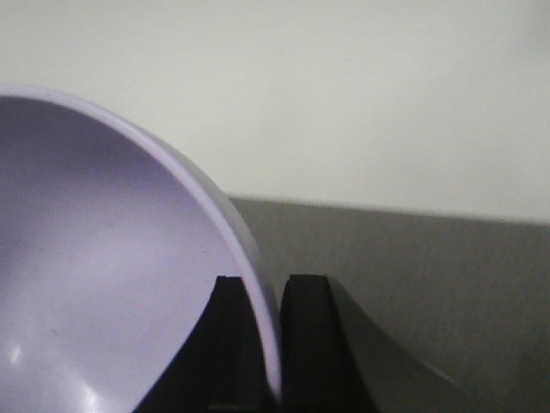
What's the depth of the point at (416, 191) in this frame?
Approx. 622 millimetres.
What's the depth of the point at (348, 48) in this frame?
Approx. 563 millimetres.
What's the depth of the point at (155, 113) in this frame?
Approx. 722 millimetres.
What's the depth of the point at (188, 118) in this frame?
Approx. 703 millimetres.
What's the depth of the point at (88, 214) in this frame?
Approx. 149 millimetres.
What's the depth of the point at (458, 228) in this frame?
Approx. 576 millimetres.
